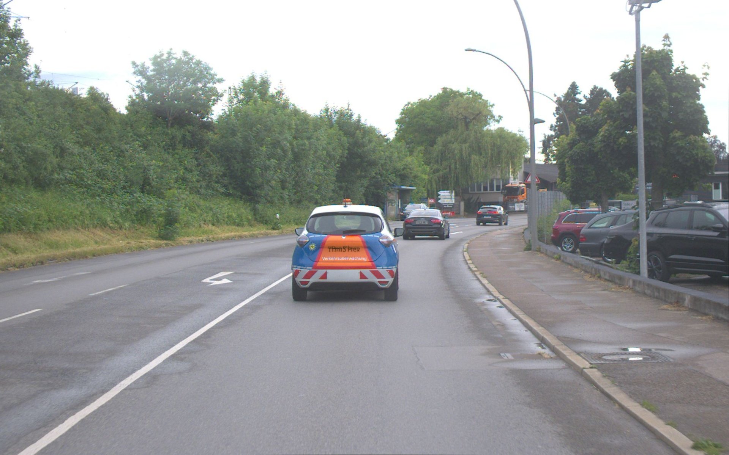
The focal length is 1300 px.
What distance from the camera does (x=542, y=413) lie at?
9.43m

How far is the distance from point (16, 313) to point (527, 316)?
697 cm

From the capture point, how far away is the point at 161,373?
11547 millimetres

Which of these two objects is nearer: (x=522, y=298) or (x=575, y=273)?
(x=522, y=298)

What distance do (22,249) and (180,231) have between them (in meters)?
14.6

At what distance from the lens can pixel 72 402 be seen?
382 inches

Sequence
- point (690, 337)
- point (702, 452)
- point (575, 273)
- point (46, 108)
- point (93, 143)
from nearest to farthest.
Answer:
point (702, 452), point (690, 337), point (575, 273), point (46, 108), point (93, 143)

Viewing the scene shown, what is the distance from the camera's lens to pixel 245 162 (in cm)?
7064

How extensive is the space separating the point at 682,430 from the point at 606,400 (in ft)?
5.41

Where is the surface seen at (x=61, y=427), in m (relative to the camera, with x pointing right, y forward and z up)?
(-2.00, 8.67, -1.36)

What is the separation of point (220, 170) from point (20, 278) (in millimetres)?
40071

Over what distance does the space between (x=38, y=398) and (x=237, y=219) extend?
177 ft

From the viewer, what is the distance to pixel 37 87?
45.5 metres

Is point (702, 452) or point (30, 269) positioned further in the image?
point (30, 269)

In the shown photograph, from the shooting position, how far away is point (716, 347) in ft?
43.5

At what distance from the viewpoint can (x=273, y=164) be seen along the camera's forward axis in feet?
234

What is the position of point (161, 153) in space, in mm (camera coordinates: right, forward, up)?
(-8891, 57806, 3077)

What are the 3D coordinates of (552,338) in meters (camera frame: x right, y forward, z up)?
(2.17, 14.83, -1.31)

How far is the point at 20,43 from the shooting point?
44738mm

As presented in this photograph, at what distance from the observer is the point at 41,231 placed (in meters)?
37.6

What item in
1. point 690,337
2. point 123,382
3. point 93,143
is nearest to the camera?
point 123,382

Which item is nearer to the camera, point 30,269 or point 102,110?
point 30,269

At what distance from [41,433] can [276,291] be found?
45.1 feet
